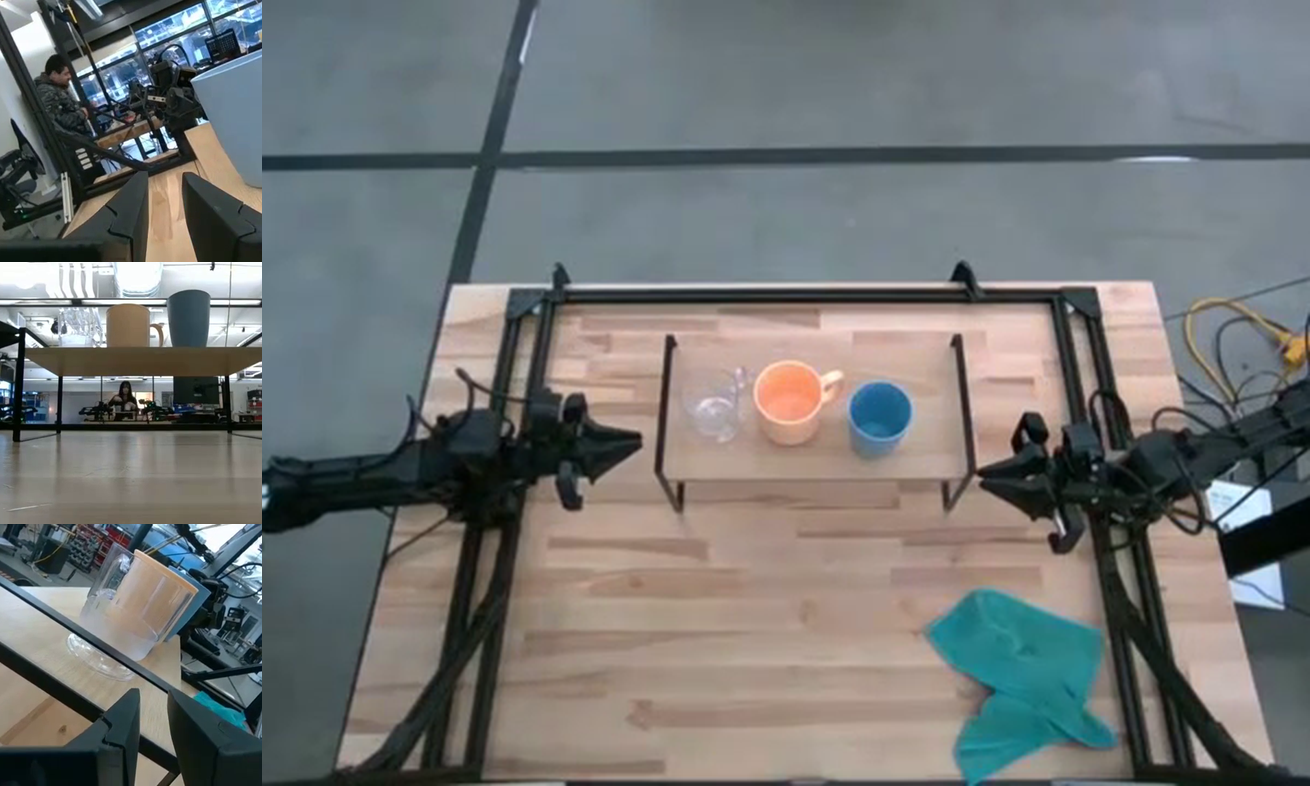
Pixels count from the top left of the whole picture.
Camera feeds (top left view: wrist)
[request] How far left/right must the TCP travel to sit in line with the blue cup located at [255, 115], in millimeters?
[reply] For the blue cup located at [255, 115]: 66 millimeters right.
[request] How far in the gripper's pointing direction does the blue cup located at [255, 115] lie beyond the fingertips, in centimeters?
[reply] About 8.1 centimeters along the axis.
